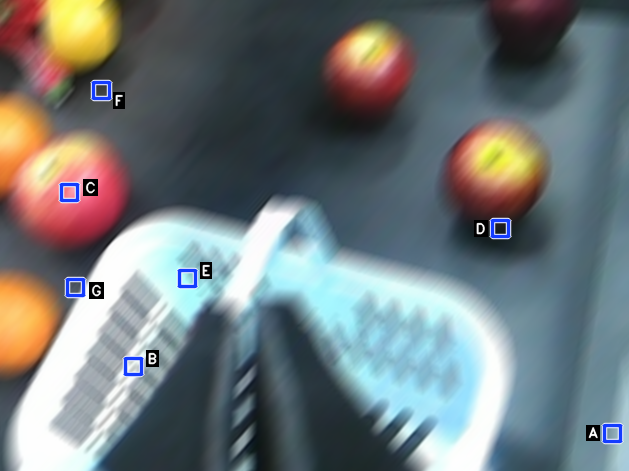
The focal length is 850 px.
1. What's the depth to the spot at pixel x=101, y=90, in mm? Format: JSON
{"estimate_mm": 869}
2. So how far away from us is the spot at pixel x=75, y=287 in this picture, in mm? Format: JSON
{"estimate_mm": 750}
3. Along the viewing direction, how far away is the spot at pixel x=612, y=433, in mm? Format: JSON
{"estimate_mm": 555}
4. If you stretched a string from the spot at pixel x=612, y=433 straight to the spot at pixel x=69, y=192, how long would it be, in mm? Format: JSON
{"estimate_mm": 440}
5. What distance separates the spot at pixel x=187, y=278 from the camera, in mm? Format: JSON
{"estimate_mm": 632}
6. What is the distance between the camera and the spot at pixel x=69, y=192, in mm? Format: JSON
{"estimate_mm": 707}
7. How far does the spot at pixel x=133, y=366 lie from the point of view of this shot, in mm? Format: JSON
{"estimate_mm": 624}
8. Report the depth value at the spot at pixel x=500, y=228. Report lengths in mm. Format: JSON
{"estimate_mm": 703}
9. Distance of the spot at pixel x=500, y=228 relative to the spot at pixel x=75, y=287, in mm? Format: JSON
{"estimate_mm": 364}
